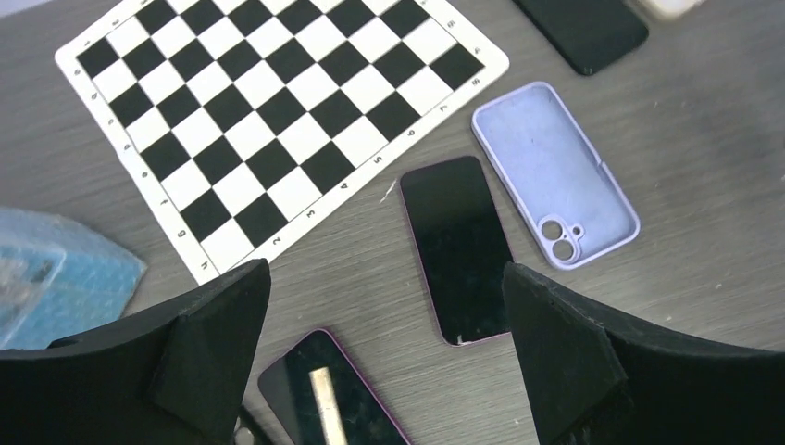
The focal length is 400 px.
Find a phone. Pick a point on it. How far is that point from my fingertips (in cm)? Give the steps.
Where the fingertips would meet: at (384, 272), depth ≈ 14.9 cm
Phone: at (465, 252), depth ≈ 31.5 cm
Forward = object depth − fingertip depth = 31.5 − 14.9 = 16.6 cm
Right of the fingertips ≈ 6.0 cm
Down from the fingertips ≈ 0.5 cm
Straight-line distance = √(forward² + right² + down²) = √(16.6² + 6.0² + 0.5²) = 17.7 cm
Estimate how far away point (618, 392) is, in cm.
7.4
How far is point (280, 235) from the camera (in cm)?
34.3
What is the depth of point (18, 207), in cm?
38.3
